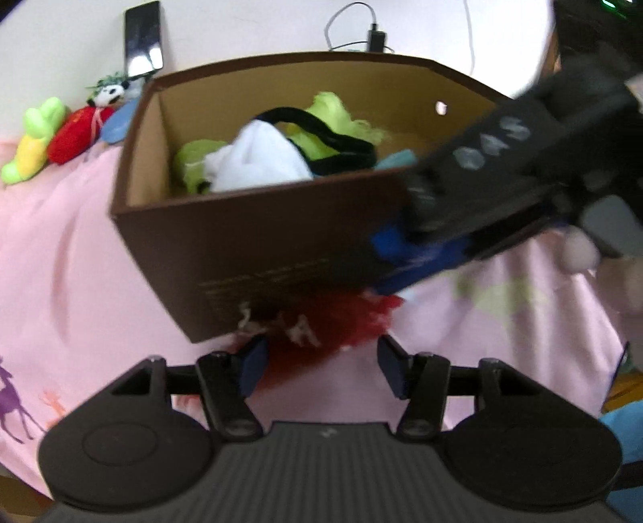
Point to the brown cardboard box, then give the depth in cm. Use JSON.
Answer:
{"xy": [261, 258], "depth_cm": 12.4}

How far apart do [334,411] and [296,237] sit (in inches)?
3.89

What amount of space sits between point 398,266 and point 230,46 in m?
0.63

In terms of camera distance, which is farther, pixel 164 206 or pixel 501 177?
pixel 164 206

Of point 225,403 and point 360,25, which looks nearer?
point 225,403

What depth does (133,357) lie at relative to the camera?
15.8cm

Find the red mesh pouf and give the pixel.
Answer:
(326, 322)

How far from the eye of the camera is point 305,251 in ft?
0.43

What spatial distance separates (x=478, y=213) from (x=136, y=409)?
0.11 meters

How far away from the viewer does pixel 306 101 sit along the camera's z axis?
279 millimetres

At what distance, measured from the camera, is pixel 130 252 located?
9.8 centimetres

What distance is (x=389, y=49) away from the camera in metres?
0.65

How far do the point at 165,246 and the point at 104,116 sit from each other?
46.9cm

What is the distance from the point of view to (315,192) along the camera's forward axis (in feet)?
0.34

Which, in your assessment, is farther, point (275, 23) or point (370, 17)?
point (370, 17)

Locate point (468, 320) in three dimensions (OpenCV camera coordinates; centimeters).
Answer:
(9.7, 3.7, 19.4)

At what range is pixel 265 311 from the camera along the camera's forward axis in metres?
0.16

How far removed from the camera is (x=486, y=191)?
0.221 ft

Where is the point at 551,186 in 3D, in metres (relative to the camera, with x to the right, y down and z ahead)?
(0.070, -0.026, 0.074)
